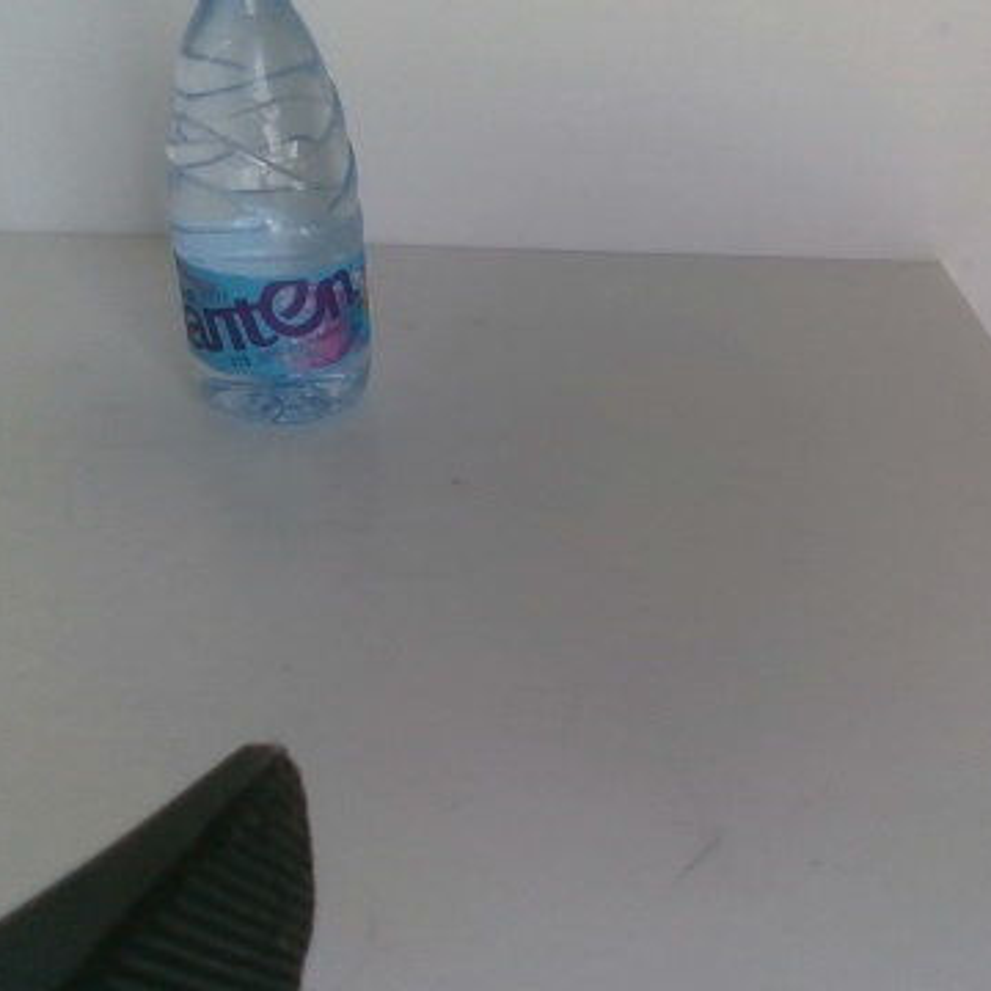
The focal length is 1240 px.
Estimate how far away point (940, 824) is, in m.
0.313
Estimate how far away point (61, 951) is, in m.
0.080
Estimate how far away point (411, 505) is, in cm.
43.3
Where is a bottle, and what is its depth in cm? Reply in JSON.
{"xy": [262, 169], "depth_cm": 42.5}
